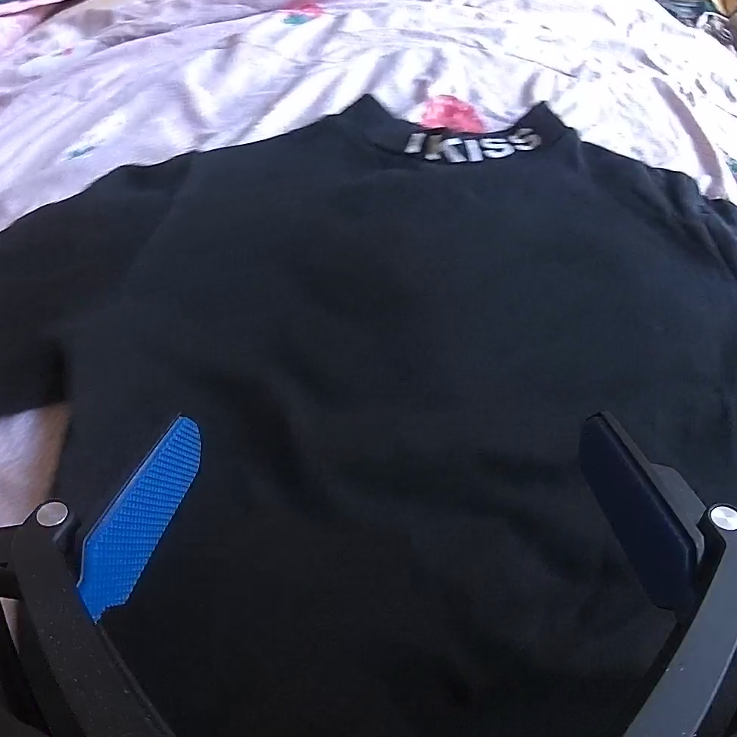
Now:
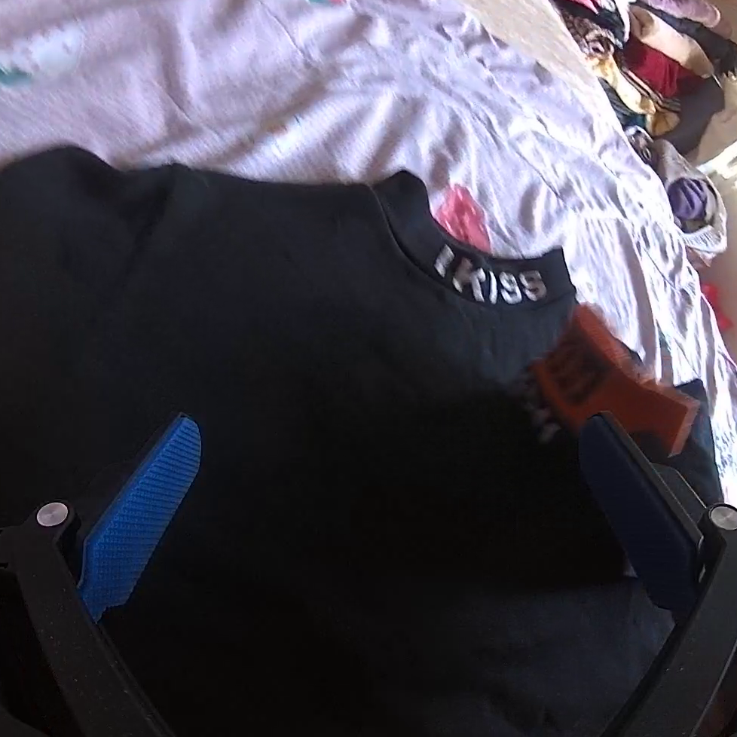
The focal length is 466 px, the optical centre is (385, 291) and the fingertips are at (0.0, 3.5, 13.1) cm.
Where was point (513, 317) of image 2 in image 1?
[505, 166]
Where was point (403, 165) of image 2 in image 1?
[373, 94]
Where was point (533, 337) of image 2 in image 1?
[535, 177]
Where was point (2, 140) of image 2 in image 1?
[86, 180]
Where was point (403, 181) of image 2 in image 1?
[363, 100]
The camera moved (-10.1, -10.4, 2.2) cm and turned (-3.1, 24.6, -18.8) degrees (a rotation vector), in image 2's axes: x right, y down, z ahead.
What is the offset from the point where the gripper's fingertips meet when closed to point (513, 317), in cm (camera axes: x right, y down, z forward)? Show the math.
In image 1: (505, 166)
Lens distortion: small
Without the rotation = (505, 166) rotated by (3.1, -24.6, 18.8) degrees = (343, 156)
Disparity in x = 343 − 513 = -170 px
Pixels from centre = 343 − 385 = -42 px
Depth = (focal length × move right − pixels from centre × move ahead) ÷ disparity = (466 × (-10.1) − (-42) × 2.2) ÷ (-170) = (-4706.6 − (-92.4)) ÷ (-170) = -4614.2 ÷ (-170) = 27.1 cm
Right of the camera ≈ 7.7 cm
Down from the camera ≈ 1.6 cm
From the fingertips = (right, down, depth) − fingertips = (7.7, 1.6, 27.1) − (0.0, 3.5, 13.1) = (7.7, -1.9, 14.0) cm
If I closed now, would that point be between the fingertips? no
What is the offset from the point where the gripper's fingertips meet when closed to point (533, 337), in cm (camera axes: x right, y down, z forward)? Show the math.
In image 1: (535, 177)
Lens distortion: small
Without the rotation = (535, 177) rotated by (3.1, -24.6, 18.8) degrees = (365, 178)
Disparity in x = 365 − 533 = -168 px
Pixels from centre = 365 − 385 = -20 px
Depth = (focal length × move right − pixels from centre × move ahead) ÷ disparity = (466 × (-10.1) − (-20) × 2.2) ÷ (-168) = (-4706.6 − (-44)) ÷ (-168) = -4662.6 ÷ (-168) = 27.8 cm
Right of the camera ≈ 9.2 cm
Down from the camera ≈ 2.9 cm
From the fingertips = (right, down, depth) − fingertips = (9.2, 2.9, 27.8) − (0.0, 3.5, 13.1) = (9.2, -0.6, 14.7) cm
If I closed now, would that point be between the fingertips? no
